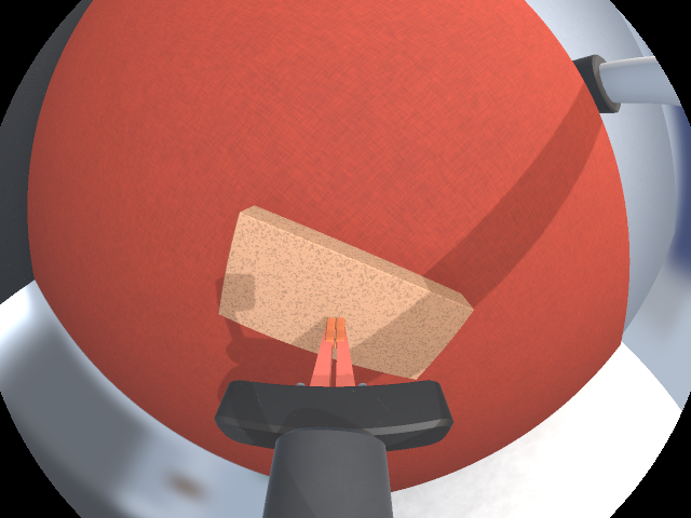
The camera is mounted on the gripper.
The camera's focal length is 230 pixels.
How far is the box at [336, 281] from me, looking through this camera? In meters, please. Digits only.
0.181

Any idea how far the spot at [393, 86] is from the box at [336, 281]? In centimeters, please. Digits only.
17.0

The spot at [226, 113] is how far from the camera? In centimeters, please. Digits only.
15.7

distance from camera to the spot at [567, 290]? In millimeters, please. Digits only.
227

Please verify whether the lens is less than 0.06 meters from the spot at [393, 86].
No.

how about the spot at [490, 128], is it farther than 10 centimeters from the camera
Yes.

